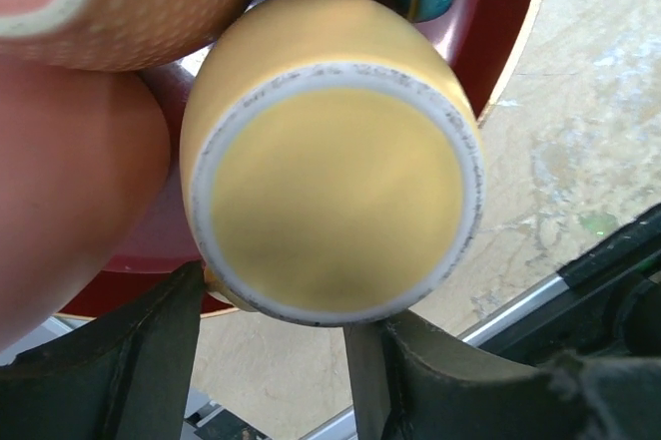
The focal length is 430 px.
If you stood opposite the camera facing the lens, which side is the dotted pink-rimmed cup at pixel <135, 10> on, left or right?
right
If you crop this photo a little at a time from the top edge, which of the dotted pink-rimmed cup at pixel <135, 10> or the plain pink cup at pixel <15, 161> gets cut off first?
the dotted pink-rimmed cup
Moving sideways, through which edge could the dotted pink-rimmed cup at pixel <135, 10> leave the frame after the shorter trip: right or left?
left
